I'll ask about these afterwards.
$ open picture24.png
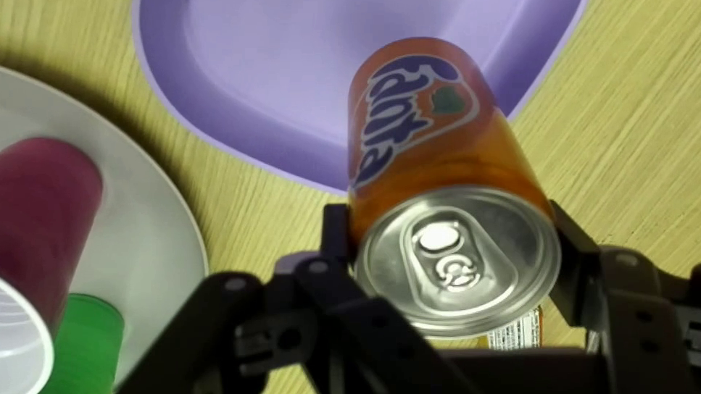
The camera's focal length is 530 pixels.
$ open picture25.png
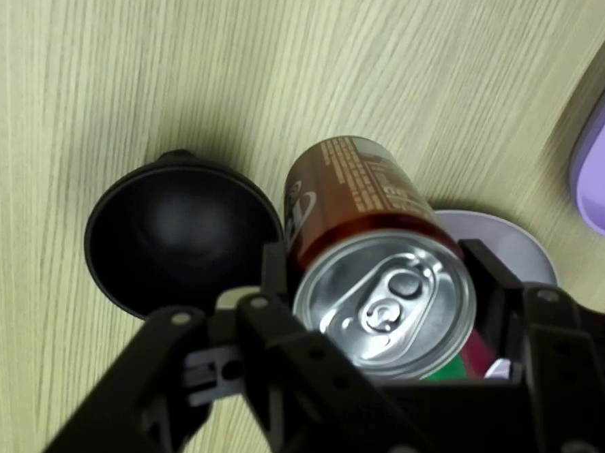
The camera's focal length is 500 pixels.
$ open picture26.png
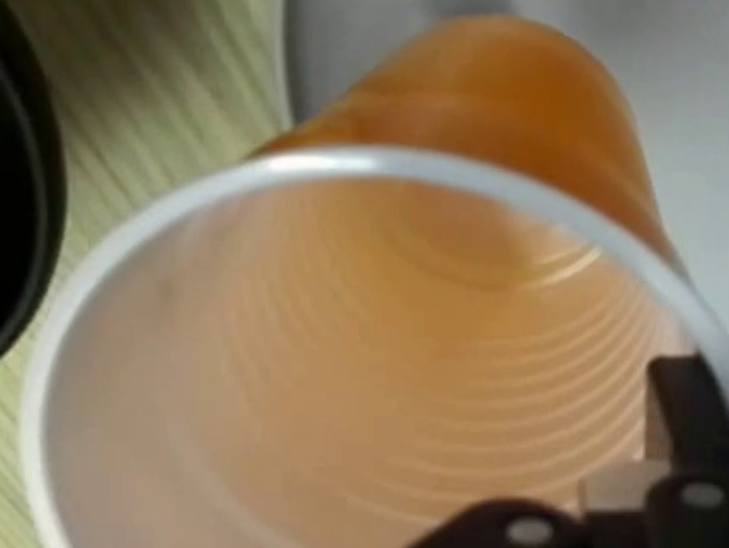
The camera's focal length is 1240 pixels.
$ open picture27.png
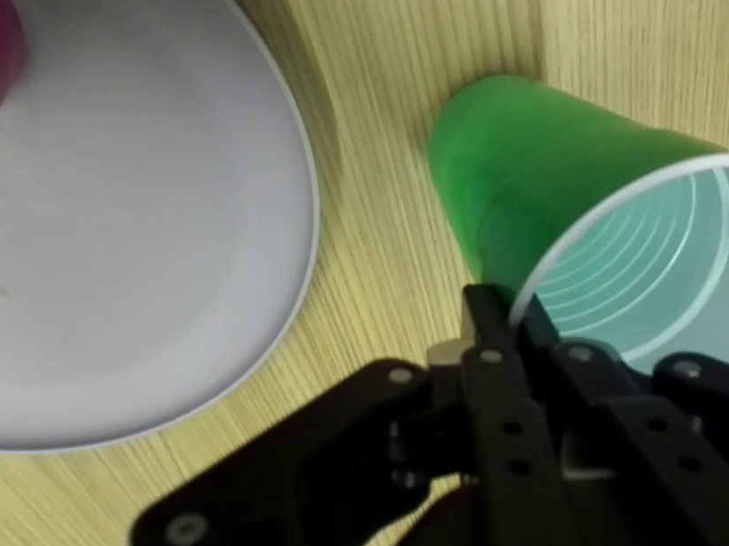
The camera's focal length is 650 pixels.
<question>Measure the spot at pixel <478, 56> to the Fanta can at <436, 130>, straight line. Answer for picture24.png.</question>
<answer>About 0.14 metres.</answer>
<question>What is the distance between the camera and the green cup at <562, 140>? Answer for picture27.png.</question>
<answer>About 0.17 metres.</answer>
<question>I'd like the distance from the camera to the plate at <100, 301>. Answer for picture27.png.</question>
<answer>0.29 metres or so.</answer>
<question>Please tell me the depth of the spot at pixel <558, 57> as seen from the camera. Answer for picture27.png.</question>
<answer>About 0.25 metres from the camera.</answer>
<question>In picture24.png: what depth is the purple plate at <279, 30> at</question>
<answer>Depth: 0.26 metres.</answer>
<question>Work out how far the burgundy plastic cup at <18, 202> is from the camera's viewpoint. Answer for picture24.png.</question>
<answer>The depth is 0.23 metres.</answer>
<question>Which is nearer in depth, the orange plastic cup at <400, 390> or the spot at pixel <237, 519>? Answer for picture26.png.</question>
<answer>The nearer one is the spot at pixel <237, 519>.</answer>
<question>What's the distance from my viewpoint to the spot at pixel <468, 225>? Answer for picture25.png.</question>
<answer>The depth is 0.40 metres.</answer>
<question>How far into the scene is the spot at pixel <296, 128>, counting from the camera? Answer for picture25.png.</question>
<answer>0.34 metres, roughly.</answer>
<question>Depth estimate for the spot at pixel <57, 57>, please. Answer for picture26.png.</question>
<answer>Roughly 0.29 metres from the viewpoint.</answer>
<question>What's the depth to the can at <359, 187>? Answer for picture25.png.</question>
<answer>I'd say 0.16 metres.</answer>
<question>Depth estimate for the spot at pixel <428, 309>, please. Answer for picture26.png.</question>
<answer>It's about 0.24 metres away.</answer>
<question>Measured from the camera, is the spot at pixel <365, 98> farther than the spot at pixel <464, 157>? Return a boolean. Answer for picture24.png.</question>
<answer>True</answer>
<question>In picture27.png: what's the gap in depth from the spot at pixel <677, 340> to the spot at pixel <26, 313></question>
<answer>That's about 0.09 metres.</answer>
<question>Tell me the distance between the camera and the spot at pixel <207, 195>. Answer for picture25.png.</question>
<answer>That's 0.33 metres.</answer>
